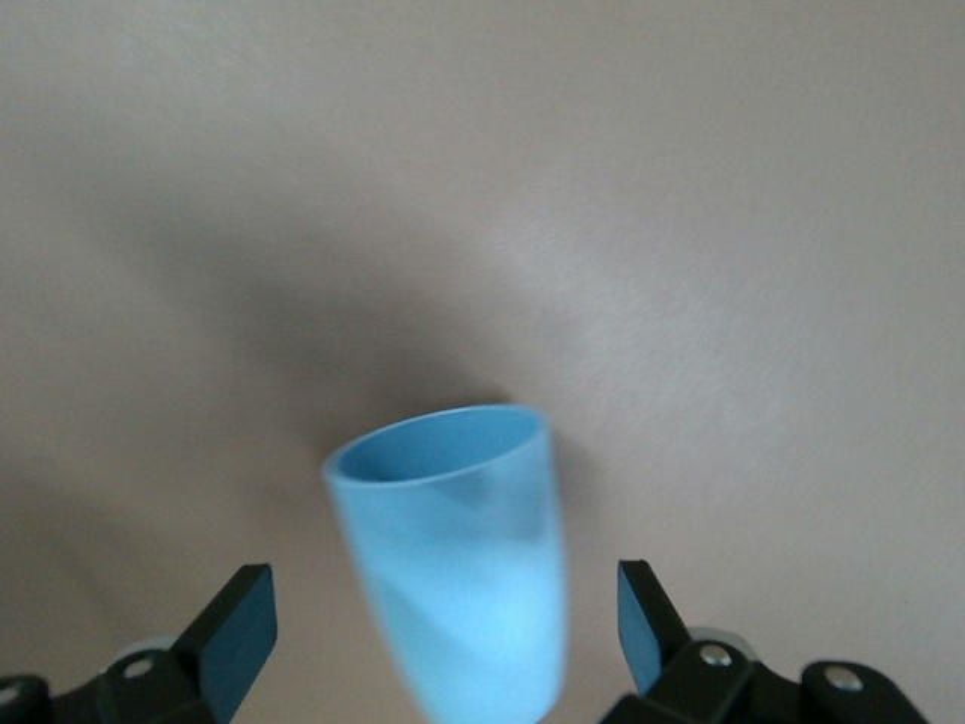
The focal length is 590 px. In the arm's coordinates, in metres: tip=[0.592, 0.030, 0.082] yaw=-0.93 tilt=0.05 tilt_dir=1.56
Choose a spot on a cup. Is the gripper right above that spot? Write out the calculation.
Cup: pixel (447, 498)
Spot straight below the gripper: (450, 562)
Gap right in the picture ≈ -0.001 m
Gap up in the picture ≈ 0.020 m
Picture right, in the arm's axes = (cos(yaw), sin(yaw)) = (cos(-0.93), sin(-0.93)) = (0.598, -0.802)
Picture up, in the arm's axes = (-sin(yaw), cos(yaw)) = (0.802, 0.598)
Move = gap right × picture right + gap up × picture up = -0.001 × (0.598, -0.802) + 0.020 × (0.802, 0.598) = (0.015, 0.013) m
Target = tip + move = (0.592, 0.030) + (0.015, 0.013) = (0.607, 0.043) m
Distance to move = √(0.015² + 0.013²) = 0.01985 m
Lined up (within 0.02 m)? 0.01985 < 0.02, so yes
